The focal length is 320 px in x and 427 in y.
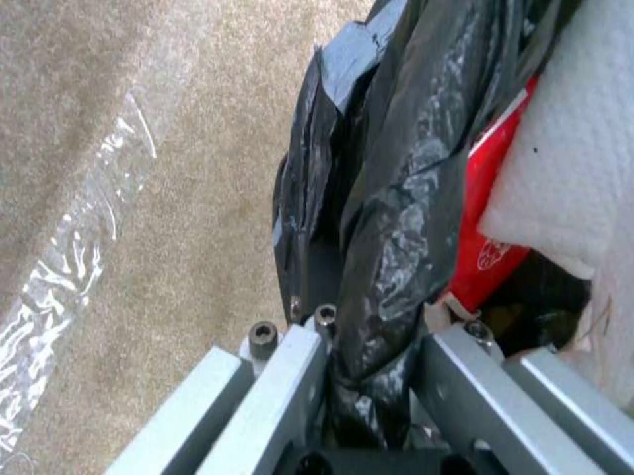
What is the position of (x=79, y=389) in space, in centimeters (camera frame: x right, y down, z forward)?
(-22.6, 11.0, 30.5)

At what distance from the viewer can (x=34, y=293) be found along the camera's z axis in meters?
0.301

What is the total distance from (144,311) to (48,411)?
10.2cm

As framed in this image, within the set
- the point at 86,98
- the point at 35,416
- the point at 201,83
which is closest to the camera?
the point at 35,416

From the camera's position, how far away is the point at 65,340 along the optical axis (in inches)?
12.05

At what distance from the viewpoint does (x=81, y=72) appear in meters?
0.332

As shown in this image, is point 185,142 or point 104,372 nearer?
point 104,372

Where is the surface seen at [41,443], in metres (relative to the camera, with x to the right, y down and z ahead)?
(-0.249, 0.141, 0.290)

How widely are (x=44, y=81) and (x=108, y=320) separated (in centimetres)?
19.0

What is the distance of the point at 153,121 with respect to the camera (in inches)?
13.98

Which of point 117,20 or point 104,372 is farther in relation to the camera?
point 117,20

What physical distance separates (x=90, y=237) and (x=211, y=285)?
0.405ft

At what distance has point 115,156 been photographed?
0.336 metres

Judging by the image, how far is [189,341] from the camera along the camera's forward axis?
1.124ft

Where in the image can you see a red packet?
[470,254]

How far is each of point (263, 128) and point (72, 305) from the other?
248mm

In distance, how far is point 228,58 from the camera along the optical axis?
39.7 centimetres

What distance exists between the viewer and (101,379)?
31.2 cm
